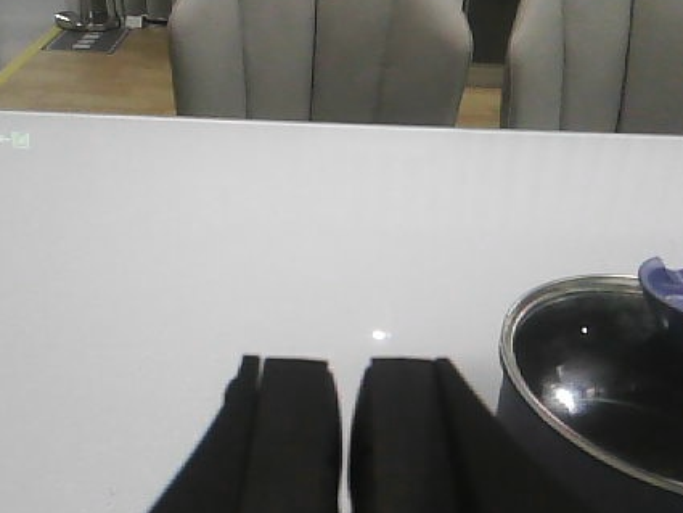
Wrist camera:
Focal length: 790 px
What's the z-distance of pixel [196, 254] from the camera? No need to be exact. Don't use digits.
Sixty-three centimetres
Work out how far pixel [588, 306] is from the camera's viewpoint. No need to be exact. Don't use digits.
Forty-four centimetres
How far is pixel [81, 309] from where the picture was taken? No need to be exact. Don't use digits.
Fifty-five centimetres
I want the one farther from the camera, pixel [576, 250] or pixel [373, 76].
Pixel [373, 76]
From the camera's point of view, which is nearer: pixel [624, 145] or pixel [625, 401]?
Pixel [625, 401]
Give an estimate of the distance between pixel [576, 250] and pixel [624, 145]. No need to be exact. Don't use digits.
Twenty-eight centimetres
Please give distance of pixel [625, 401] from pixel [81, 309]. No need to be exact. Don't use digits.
Thirty-seven centimetres
